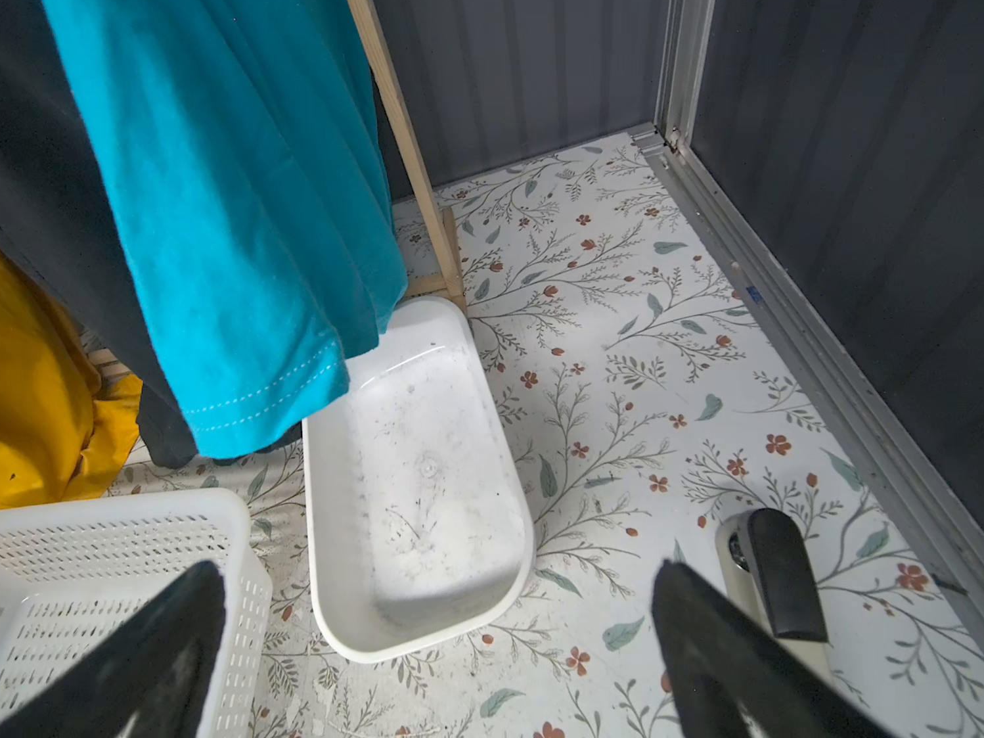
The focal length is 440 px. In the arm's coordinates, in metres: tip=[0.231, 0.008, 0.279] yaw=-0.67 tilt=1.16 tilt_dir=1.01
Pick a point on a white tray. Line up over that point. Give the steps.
White tray: at (417, 509)
Spot straight below the gripper: (546, 680)
Error right in the image ~ -0.093 m
Error up in the image ~ 0.110 m
Image right, in the arm's axes = (cos(yaw), sin(yaw)) = (cos(-0.67), sin(-0.67)) = (0.784, -0.621)
Image up, in the arm's axes = (-sin(yaw), cos(yaw)) = (0.621, 0.784)
Move = error right * image right + error up * image up = -0.093 * (0.784, -0.621) + 0.110 * (0.621, 0.784) = (-0.005, 0.144) m
Goal = tip + move = (0.231, 0.008) + (-0.005, 0.144) = (0.226, 0.152) m
Distance to move = sqrt((-0.005)**2 + 0.144**2) = 0.144 m
Lined up before moving (within 0.02 m)? 0.144 >= 0.02, so no
